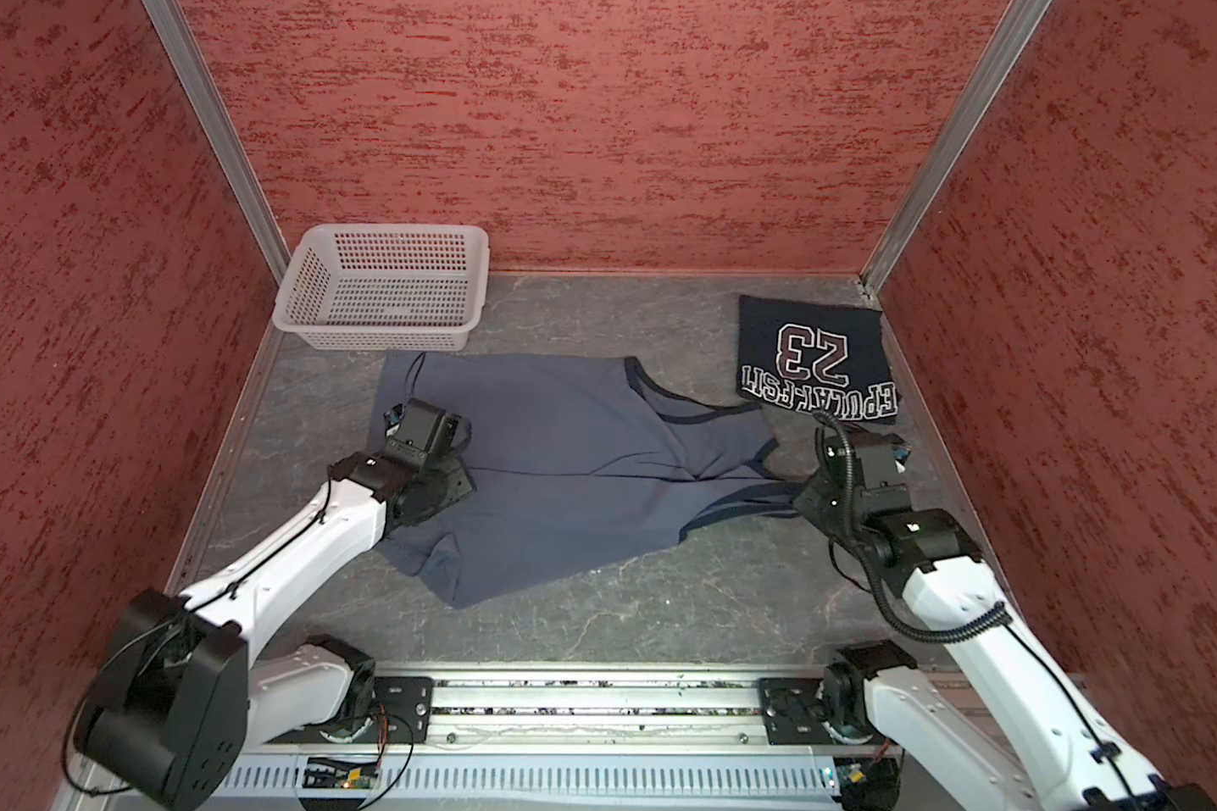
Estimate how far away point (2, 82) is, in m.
0.63
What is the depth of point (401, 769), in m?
0.70
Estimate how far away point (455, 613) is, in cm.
82.5
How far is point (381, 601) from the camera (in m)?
0.84
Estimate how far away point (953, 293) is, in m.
1.04
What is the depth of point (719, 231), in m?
1.19
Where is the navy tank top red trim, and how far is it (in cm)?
(832, 361), 108.3 cm
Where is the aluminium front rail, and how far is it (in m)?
(475, 710), 0.765 m
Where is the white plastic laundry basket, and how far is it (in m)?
(402, 289), 1.205 m
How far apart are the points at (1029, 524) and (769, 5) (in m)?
0.82
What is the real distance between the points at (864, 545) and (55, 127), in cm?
96.5
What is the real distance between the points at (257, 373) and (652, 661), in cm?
84.4
